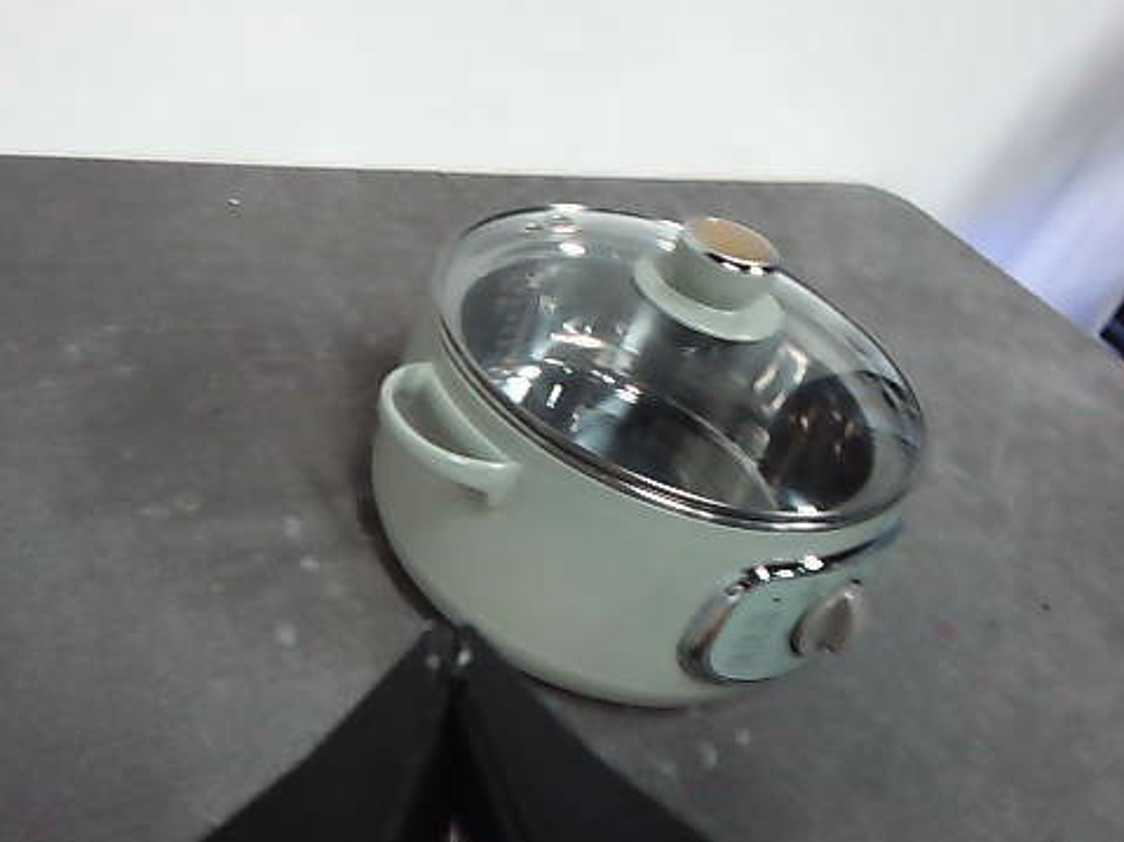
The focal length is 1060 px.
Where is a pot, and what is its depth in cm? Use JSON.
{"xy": [585, 552], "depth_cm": 42.3}
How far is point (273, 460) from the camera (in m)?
0.568
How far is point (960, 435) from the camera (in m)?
0.776
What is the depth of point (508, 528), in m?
0.437
